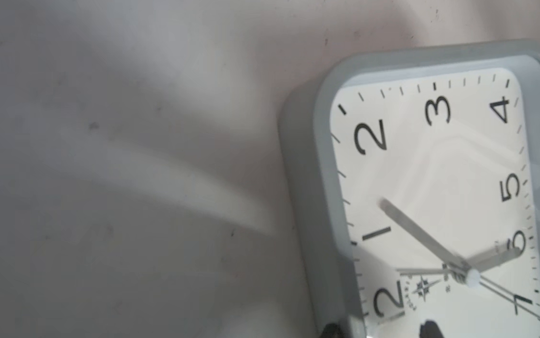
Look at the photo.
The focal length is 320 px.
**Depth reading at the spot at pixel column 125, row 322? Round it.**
Estimated at 10 cm.

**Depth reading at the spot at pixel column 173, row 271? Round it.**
I'd say 10 cm.

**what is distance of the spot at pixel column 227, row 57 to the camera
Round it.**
Approximately 11 cm.

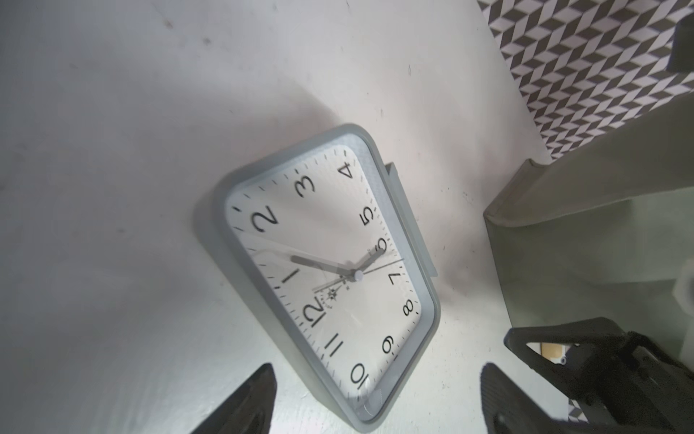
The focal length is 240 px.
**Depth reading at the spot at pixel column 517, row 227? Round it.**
Estimated at 32 cm.

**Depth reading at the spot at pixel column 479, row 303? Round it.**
I'd say 33 cm.

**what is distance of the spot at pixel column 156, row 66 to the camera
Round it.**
Approximately 12 cm.

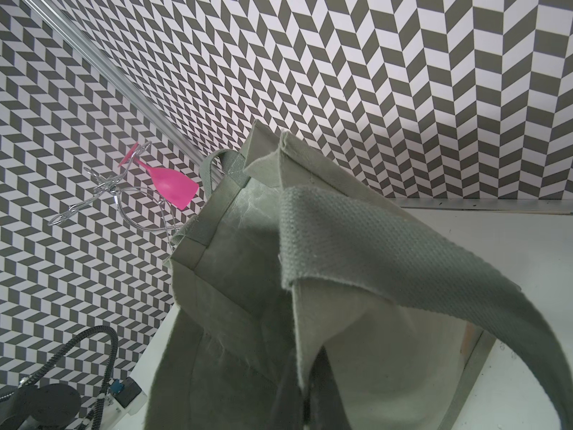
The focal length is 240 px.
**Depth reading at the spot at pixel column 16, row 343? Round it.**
Estimated at 58 cm.

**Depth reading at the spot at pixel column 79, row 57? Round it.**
I'd say 61 cm.

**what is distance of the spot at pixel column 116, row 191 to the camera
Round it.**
Approximately 70 cm.

